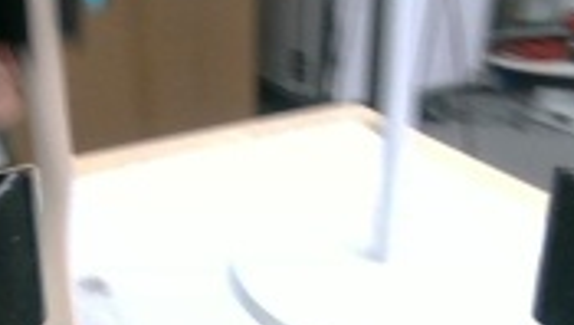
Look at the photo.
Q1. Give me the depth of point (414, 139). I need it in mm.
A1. 736 mm

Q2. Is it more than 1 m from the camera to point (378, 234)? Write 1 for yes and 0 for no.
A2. 0

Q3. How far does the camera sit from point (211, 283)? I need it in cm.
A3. 47.6 cm

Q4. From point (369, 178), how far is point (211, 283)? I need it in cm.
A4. 21.1 cm

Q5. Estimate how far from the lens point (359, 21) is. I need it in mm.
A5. 1728 mm

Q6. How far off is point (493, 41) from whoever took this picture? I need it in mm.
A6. 2888 mm

